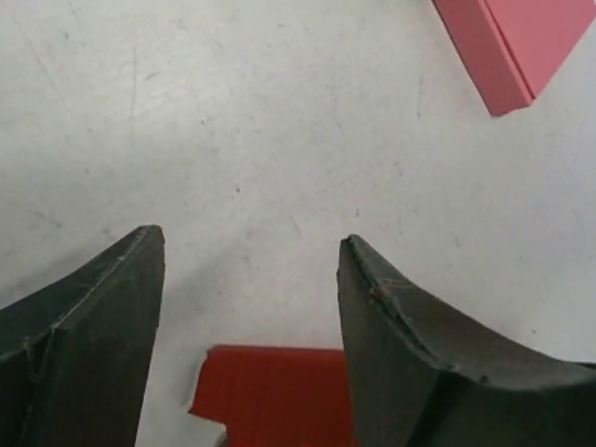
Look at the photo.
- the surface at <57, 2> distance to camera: 19.0 cm.
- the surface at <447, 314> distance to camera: 9.5 cm.
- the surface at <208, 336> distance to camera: 21.6 cm.
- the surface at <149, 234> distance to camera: 13.8 cm.
